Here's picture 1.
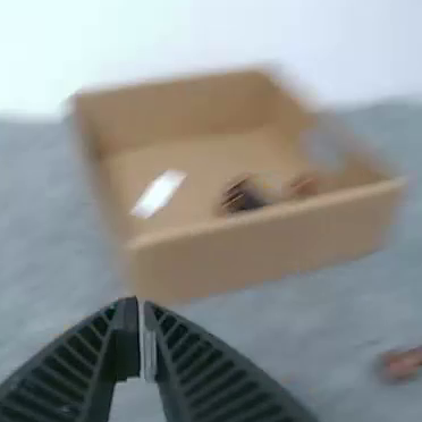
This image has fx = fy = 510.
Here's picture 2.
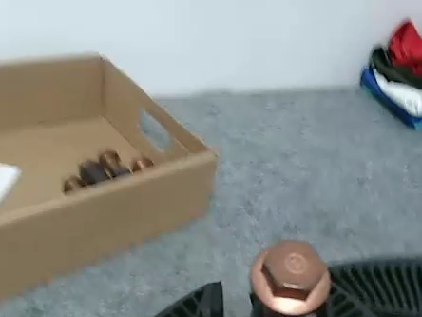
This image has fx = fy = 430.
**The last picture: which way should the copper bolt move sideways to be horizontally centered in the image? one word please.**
left

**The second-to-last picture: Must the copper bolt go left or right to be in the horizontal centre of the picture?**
left

